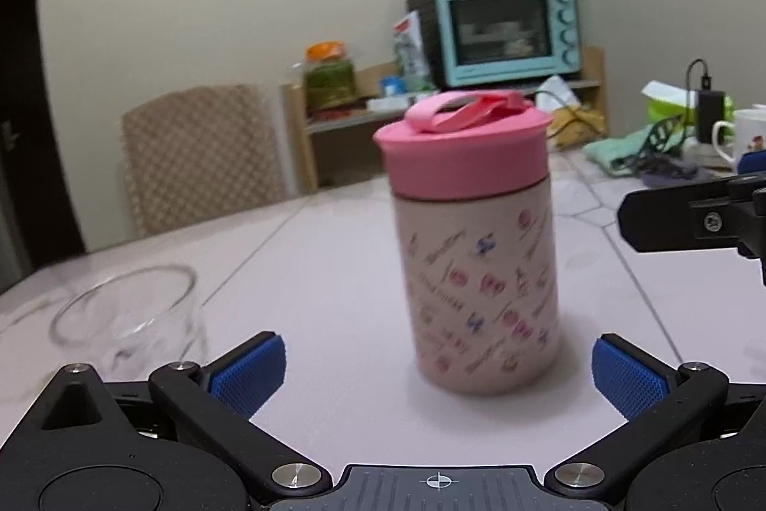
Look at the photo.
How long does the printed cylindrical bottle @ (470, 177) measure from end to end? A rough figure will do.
around 154 mm
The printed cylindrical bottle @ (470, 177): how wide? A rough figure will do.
Just about 75 mm.
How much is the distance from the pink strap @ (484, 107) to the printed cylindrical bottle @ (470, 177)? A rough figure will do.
Looks like 48 mm.
